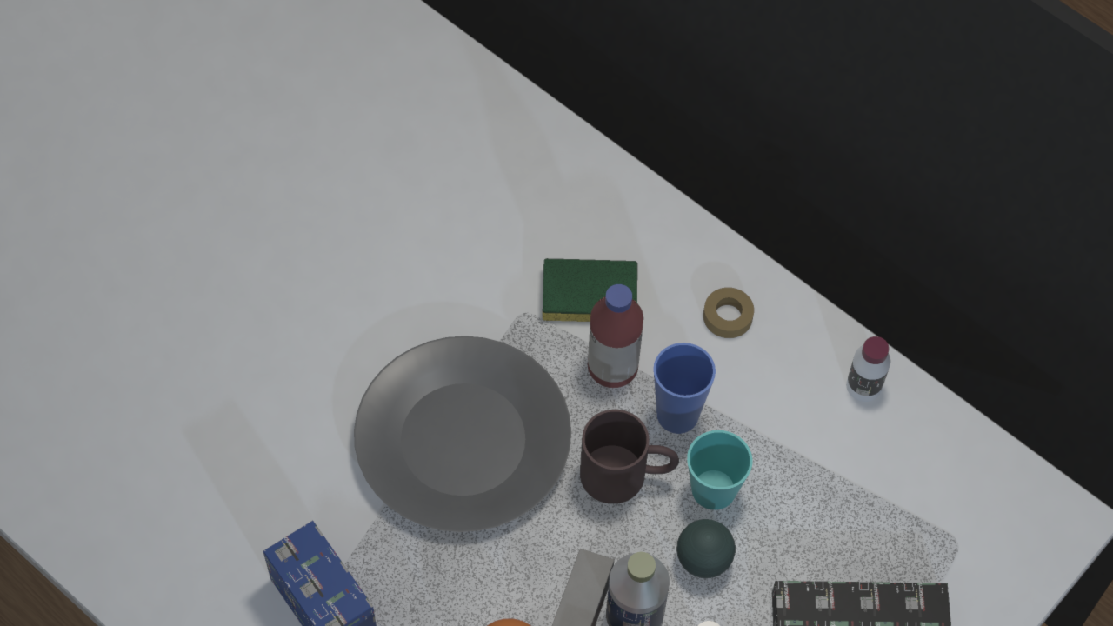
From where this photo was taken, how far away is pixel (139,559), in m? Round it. approximately 2.4 meters
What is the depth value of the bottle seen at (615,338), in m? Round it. approximately 2.4 meters
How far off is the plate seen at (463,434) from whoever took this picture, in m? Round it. approximately 2.5 meters
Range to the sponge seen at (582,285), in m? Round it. approximately 2.5 meters
